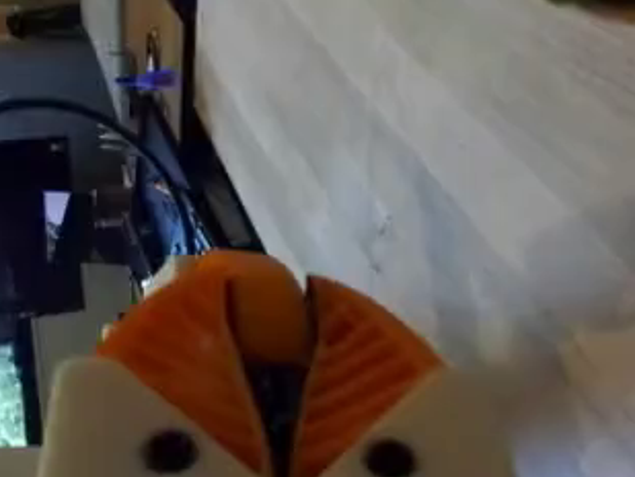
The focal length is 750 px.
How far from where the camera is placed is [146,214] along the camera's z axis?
3.473 ft

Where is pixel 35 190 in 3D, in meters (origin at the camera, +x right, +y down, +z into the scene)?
(-0.716, -0.123, 1.872)

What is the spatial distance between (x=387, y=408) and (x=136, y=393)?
2.09 inches

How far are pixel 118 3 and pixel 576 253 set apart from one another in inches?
74.15

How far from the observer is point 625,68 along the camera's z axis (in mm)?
269

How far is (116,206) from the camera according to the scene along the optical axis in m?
1.67

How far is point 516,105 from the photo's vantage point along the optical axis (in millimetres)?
327

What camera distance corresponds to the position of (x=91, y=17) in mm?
2544

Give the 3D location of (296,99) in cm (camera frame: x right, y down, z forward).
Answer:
(-1.6, -10.5, 56.9)

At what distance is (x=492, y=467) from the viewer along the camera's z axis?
5.66 inches

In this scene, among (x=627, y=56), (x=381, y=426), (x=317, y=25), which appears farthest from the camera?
(x=317, y=25)

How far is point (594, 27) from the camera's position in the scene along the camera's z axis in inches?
11.02

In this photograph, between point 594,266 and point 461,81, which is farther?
point 461,81

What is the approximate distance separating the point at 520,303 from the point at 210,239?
498 mm

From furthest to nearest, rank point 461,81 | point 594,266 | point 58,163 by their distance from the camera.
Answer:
point 58,163 → point 461,81 → point 594,266

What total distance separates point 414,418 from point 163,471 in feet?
0.17

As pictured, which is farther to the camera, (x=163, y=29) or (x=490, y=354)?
(x=163, y=29)

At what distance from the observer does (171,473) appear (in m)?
0.14

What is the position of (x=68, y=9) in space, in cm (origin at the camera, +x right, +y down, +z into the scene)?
(-114.8, -105.8, 342.2)

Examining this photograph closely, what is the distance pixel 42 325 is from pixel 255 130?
7.609 feet

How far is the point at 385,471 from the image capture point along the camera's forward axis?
0.475ft

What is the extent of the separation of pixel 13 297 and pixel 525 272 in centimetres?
196.4

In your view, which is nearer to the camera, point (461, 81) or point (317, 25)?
point (461, 81)
